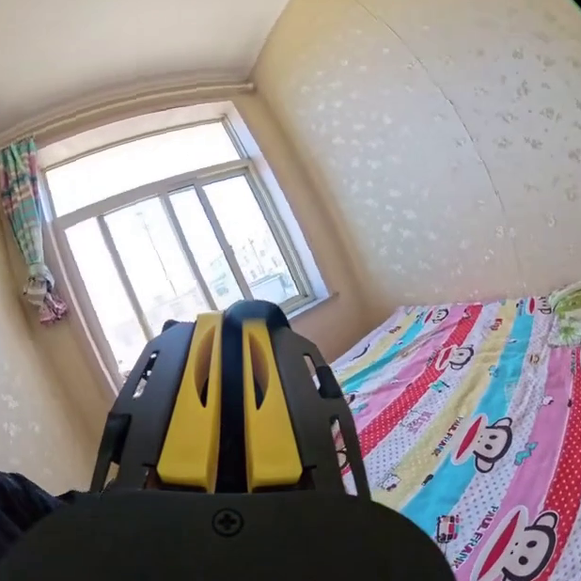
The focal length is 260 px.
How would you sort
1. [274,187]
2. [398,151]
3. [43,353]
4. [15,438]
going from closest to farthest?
[15,438] < [43,353] < [398,151] < [274,187]

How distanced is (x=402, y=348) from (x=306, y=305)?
3.068 ft

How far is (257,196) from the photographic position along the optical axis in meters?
2.238

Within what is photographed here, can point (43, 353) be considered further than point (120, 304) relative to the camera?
No

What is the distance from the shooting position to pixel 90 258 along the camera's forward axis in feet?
4.927

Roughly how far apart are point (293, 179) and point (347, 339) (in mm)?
1386

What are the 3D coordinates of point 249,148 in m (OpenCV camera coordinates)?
(-0.299, -1.251, 2.159)

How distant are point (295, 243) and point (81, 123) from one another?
1.964 meters

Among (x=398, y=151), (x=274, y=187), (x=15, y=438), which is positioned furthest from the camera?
(x=274, y=187)

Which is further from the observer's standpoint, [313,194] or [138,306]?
[313,194]

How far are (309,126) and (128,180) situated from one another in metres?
1.494

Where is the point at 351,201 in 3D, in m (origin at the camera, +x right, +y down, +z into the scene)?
(0.478, -0.670, 1.997)

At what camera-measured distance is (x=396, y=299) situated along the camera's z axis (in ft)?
6.573

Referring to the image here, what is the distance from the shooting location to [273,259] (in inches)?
87.19

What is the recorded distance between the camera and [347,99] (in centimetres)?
161.1

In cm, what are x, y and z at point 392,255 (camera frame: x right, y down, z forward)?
(74.1, -25.8, 189.6)

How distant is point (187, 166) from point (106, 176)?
2.190 ft

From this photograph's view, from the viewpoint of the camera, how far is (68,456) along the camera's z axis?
83.4 cm

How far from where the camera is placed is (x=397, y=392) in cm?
101.5

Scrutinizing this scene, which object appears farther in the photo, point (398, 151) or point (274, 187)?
point (274, 187)

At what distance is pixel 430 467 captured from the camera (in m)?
0.597

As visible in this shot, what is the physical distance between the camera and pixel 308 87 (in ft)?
5.831

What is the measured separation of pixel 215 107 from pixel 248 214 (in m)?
1.051
